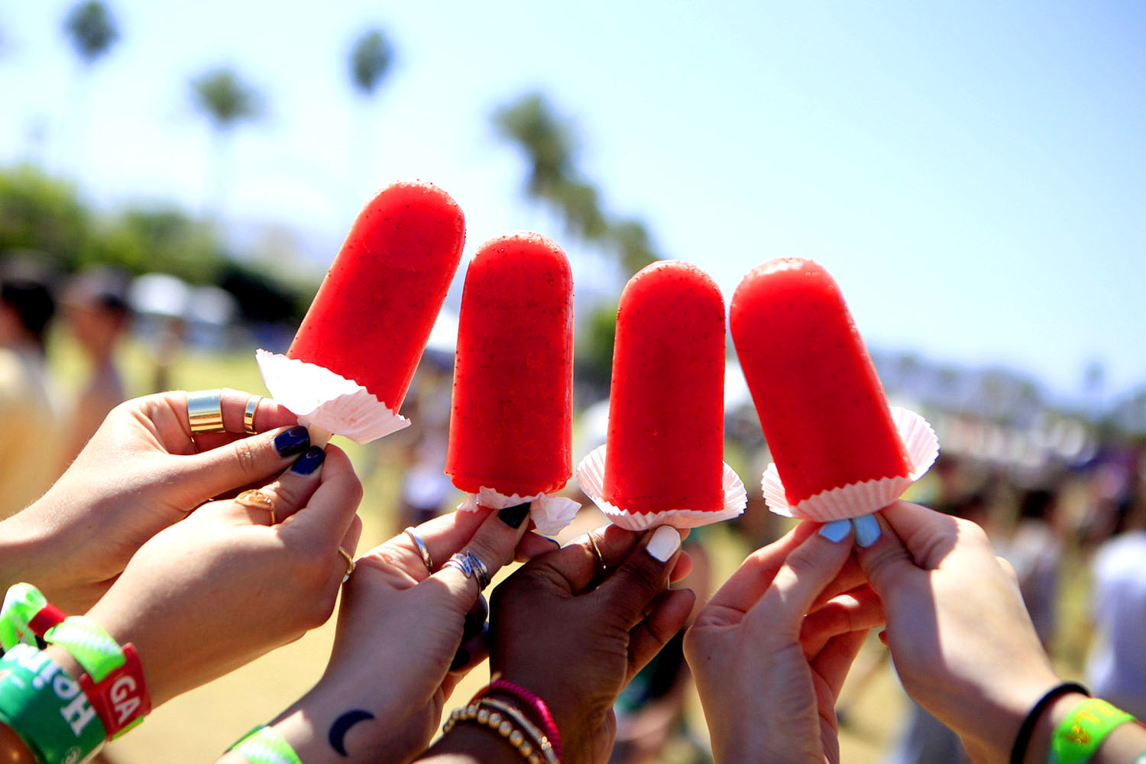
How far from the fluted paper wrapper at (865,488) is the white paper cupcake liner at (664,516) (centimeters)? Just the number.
8.1
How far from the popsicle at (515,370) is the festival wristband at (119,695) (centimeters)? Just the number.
17.9
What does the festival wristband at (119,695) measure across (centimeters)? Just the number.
2.3
